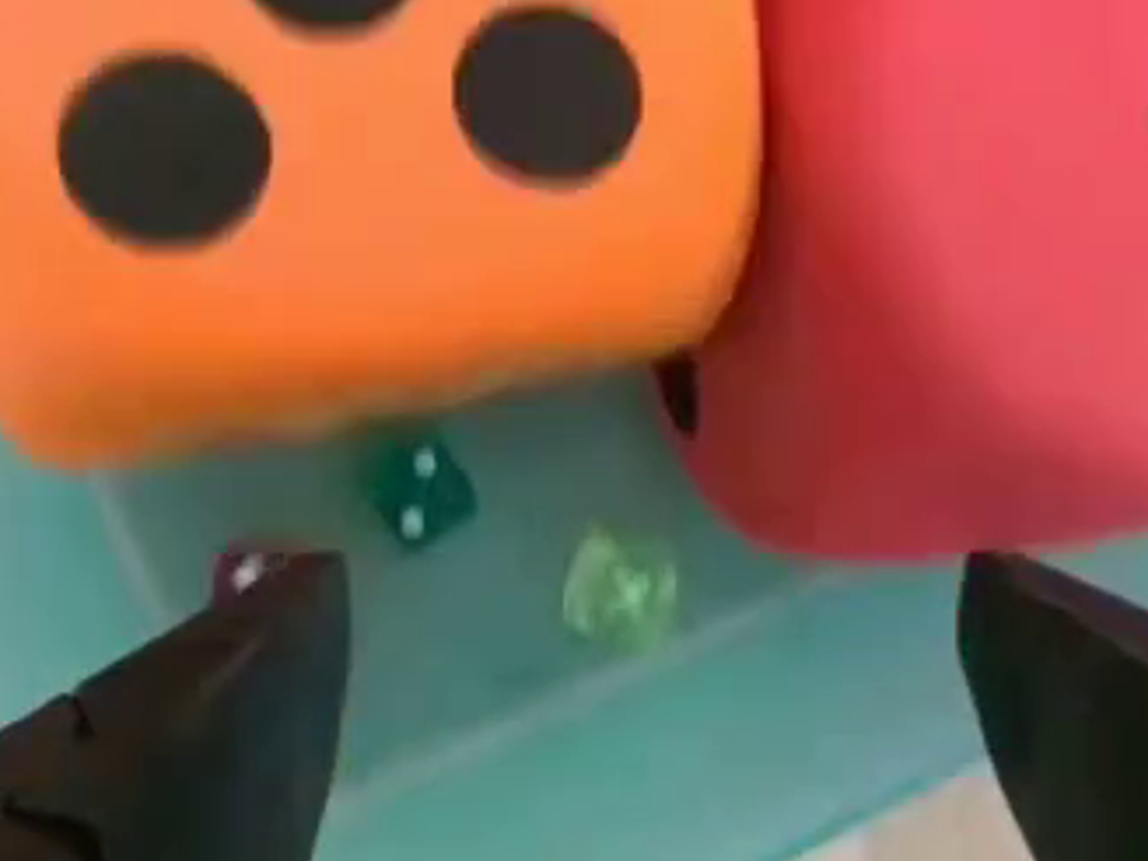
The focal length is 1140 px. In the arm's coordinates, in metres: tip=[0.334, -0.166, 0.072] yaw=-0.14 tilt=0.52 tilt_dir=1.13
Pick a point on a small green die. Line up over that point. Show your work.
Small green die: at (414, 474)
Spot straight below the gripper: (536, 579)
Offset right in the image ≈ -0.018 m
Offset up in the image ≈ 0.017 m
Image right, in the arm's axes = (cos(yaw), sin(yaw)) = (cos(-0.14), sin(-0.14)) = (0.990, -0.140)
Image up, in the arm's axes = (-sin(yaw), cos(yaw)) = (0.140, 0.990)
Move = offset right × image right + offset up × image up = -0.018 × (0.990, -0.140) + 0.017 × (0.140, 0.990) = (-0.015, 0.019) m
Target = tip + move = (0.334, -0.166) + (-0.015, 0.019) = (0.319, -0.147) m
Distance to move = √((-0.015)² + 0.019²) = 0.024 m
Lined up to begin with (within 0.02 m)? 0.024 ≥ 0.02, so no
